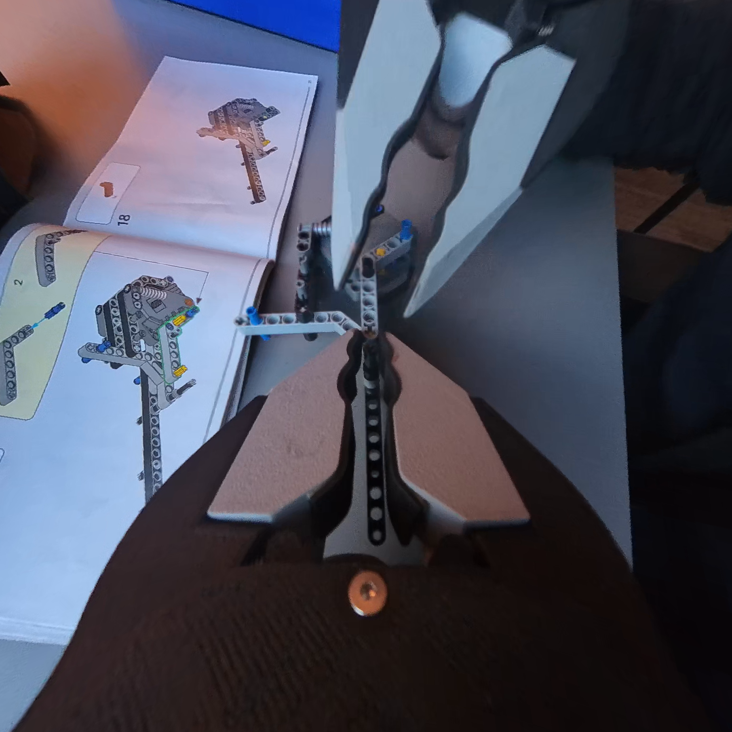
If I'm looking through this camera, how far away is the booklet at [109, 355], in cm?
16

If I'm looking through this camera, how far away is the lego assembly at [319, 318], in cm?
16

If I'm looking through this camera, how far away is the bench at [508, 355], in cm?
19

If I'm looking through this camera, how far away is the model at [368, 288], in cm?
15

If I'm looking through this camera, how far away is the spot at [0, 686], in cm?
12

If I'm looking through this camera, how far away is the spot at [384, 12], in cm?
11

